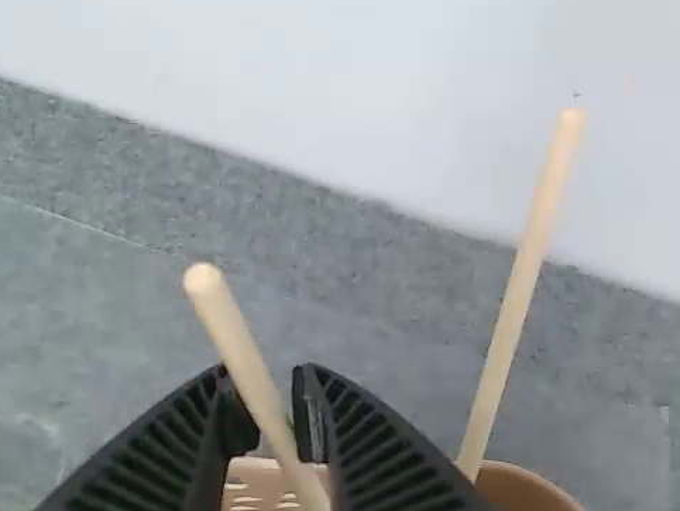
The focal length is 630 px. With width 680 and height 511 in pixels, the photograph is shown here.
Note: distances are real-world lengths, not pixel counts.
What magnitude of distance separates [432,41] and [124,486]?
30.9 centimetres

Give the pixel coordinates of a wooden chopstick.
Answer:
(226, 325)

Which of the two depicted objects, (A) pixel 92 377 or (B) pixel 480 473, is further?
(A) pixel 92 377

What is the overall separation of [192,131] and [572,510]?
35.3 centimetres

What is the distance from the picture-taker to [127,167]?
16.54 inches

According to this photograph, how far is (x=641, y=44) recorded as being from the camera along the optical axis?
325 millimetres

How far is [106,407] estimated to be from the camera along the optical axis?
33.7 cm

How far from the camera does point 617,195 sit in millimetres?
403

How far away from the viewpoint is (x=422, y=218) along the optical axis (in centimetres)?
45.7

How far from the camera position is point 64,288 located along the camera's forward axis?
0.366 meters

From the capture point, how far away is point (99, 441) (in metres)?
0.328

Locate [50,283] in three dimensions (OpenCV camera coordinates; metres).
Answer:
(-0.168, 0.016, 0.366)

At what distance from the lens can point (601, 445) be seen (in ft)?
1.282

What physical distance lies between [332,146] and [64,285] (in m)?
0.189

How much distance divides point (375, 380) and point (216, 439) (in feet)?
0.918

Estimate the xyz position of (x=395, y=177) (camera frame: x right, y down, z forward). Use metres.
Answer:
(0.038, -0.053, 0.433)

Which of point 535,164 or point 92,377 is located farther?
point 535,164

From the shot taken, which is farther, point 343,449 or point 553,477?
point 553,477
